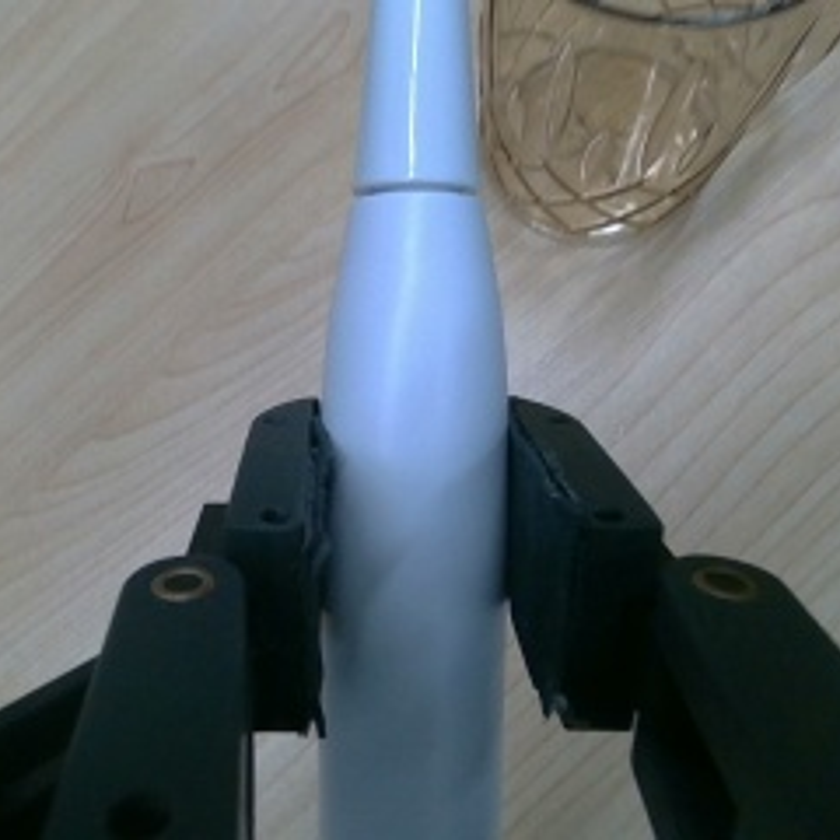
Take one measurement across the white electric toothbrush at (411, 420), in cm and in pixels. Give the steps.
True size ≈ 2.2 cm
Endpoints: (327, 420), (505, 420)
Apparent size = 505 - 327 = 178 px
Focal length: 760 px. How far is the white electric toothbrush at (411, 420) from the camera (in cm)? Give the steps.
Distance from the camera = focal length * true size / apparent size = 760 * 2.2 / 178 = 9.4 cm
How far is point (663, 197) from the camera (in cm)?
20.4
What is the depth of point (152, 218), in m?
0.256
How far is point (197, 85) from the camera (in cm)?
26.4
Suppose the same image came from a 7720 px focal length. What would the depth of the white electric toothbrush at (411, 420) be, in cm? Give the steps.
Distance from the camera = focal length * true size / apparent size = 7720 * 2.2 / 178 = 95.4 cm
